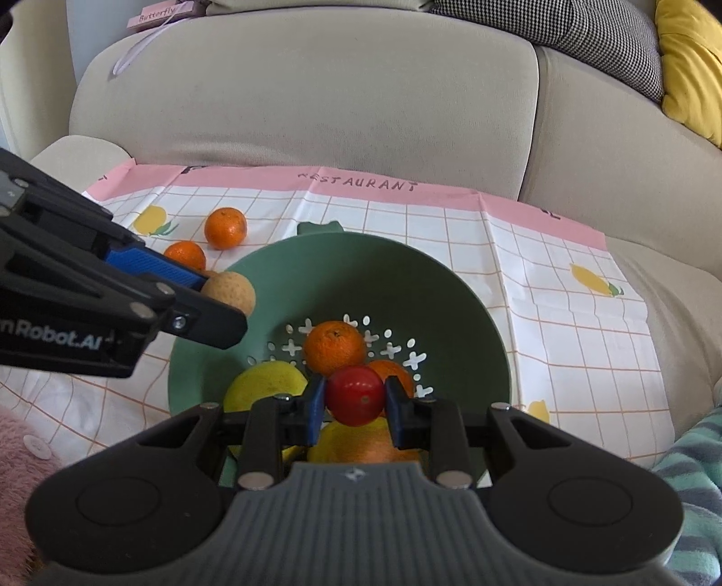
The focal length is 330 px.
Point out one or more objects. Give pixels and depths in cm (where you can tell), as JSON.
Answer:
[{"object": "red round fruit", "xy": [355, 395], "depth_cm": 13.4}, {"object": "teal-and-grey striped fleece trouser leg", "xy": [695, 455]}]

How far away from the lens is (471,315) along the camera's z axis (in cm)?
21.3

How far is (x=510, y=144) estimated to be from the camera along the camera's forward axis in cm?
45.2

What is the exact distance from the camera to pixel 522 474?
5.4cm

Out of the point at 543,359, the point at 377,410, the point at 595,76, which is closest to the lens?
the point at 377,410

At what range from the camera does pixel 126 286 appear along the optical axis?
0.073 m

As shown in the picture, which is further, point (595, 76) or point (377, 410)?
point (595, 76)

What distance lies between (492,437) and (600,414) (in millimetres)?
257

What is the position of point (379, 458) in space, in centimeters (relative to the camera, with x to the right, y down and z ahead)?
(1.3, 8.4, 17.1)

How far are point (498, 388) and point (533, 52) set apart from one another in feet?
1.835

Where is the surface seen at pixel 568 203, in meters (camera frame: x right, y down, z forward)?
(0.362, -0.172, 0.479)

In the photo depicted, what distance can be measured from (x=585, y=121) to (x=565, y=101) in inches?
1.94

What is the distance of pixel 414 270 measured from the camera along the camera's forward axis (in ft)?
0.770

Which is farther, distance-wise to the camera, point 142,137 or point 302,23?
point 142,137

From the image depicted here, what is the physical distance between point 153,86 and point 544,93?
68.9cm

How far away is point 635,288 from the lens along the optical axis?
0.352 m

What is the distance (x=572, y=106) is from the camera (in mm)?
403

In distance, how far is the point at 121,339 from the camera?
6.5cm
